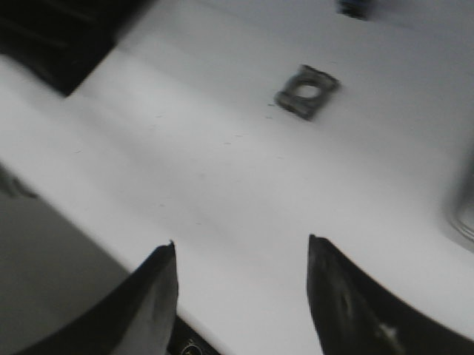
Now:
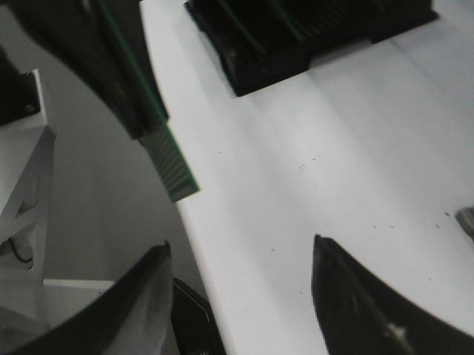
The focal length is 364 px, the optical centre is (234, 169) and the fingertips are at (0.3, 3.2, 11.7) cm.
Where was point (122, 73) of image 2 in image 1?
out of view
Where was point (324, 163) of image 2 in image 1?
[168, 116]
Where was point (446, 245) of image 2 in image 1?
[280, 127]
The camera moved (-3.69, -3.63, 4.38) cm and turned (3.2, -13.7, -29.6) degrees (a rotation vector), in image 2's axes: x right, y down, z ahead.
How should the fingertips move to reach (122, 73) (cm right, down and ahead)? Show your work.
Match in image 1: out of view, so can't triangulate
Depth ≈ 14.8 cm
Right of the camera = (x − centre x) × depth ÷ focal length = (122 − 234) × 14.8 ÷ 364 = -4.6 cm
Down from the camera = (y − centre y) × depth ÷ focal length = (73 − 169) × 14.8 ÷ 364 = -3.9 cm
Offset = (right, down, depth) − fingertips = (-4.6, -3.9, 14.8) − (0.3, 3.2, 11.7) = (-4.9, -7.1, 3.1) cm
Between the fingers? no
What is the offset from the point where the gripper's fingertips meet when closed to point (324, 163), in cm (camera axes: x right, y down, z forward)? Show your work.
Match in image 1: (168, 116)
Lens distortion: small
Without the rotation = (168, 116) rotated by (-3.2, 13.7, 29.6) degrees = (281, 133)
Disparity in x = 281 − 324 = -43 px
Pixels from centre = 281 − 234 = 47 px
Depth = (focal length × move right − pixels from centre × move ahead) ÷ disparity = (364 × (-3.69) − 47 × 4.38) ÷ (-43) = (-1343.16 − 205.86) ÷ (-43) = -1549.02 ÷ (-43) = 36.0 cm
Right of the camera = (x − centre x) × depth ÷ focal length = (324 − 234) × 36.0 ÷ 364 = 8.9 cm
Down from the camera = (y − centre y) × depth ÷ focal length = (163 − 169) × 36.0 ÷ 364 = -0.6 cm
Offset = (right, down, depth) − fingertips = (8.9, -0.6, 36.0) − (0.3, 3.2, 11.7) = (8.6, -3.8, 24.3) cm
Between the fingers? no
